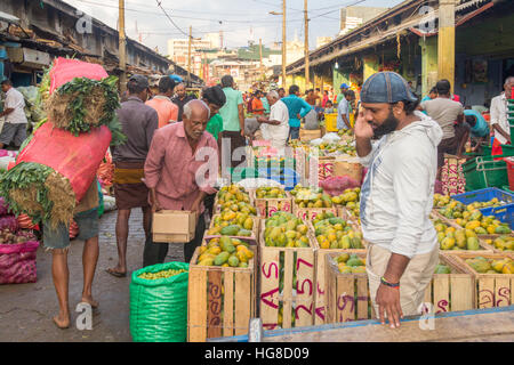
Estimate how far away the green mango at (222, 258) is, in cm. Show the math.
Endpoints: (213, 263), (230, 254)
Real span ≈ 13.3 cm
Span in the image = √((230 - 213)² + (263 - 254)²) = 19 px
Focal length ≈ 490 px
Distance = focal length · real span / span in the image = 490 · 13.3 / 19 = 343.0 cm
